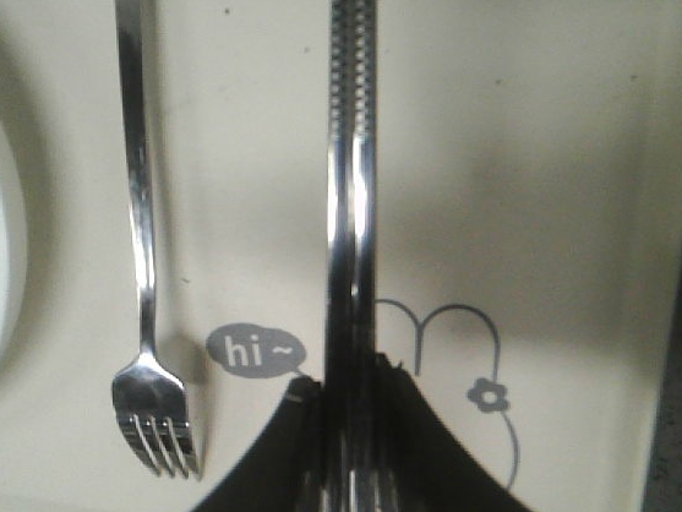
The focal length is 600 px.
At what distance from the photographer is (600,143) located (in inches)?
6.17

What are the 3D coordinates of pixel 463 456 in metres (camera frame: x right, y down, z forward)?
(0.017, 0.028, 0.083)

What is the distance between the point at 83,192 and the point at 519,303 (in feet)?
0.44

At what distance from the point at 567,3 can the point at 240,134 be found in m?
0.09

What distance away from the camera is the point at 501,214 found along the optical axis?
16.5 cm

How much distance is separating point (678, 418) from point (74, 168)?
0.19 m

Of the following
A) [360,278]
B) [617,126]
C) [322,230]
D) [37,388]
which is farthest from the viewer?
[37,388]

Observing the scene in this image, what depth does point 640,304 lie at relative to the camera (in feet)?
0.54

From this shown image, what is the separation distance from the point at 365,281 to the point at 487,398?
82mm

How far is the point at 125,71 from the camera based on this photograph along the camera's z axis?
0.17 m

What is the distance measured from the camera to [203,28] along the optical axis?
0.554 ft

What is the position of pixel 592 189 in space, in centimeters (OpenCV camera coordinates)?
(6.6, -1.8, 16.0)

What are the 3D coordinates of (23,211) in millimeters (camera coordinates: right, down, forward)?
(-95, -13, 183)

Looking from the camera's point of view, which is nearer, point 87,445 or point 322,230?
point 322,230

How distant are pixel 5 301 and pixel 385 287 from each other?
11.2 centimetres

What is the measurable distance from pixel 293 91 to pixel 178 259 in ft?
0.20

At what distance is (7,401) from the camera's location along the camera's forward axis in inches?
8.26

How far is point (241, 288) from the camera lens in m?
0.18

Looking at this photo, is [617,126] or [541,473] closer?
[617,126]

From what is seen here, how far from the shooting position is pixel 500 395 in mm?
177

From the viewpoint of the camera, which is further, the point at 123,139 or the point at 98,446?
the point at 98,446

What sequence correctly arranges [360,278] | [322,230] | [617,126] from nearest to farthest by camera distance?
1. [360,278]
2. [617,126]
3. [322,230]

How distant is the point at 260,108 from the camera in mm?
171
